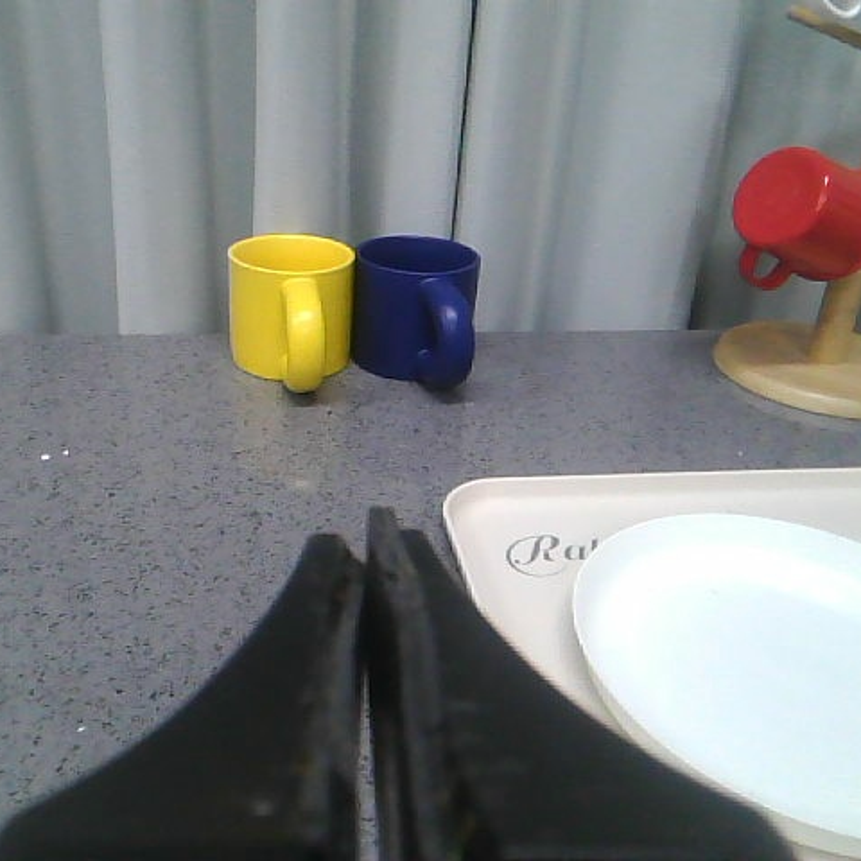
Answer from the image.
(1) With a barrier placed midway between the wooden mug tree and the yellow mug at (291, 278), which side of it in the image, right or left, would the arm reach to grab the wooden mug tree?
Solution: right
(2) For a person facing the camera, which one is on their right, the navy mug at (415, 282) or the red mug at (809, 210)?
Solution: the navy mug
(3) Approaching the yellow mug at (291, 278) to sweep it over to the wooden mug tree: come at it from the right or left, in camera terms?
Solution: left
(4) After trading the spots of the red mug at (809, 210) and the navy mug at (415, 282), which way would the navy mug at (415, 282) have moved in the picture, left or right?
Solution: right
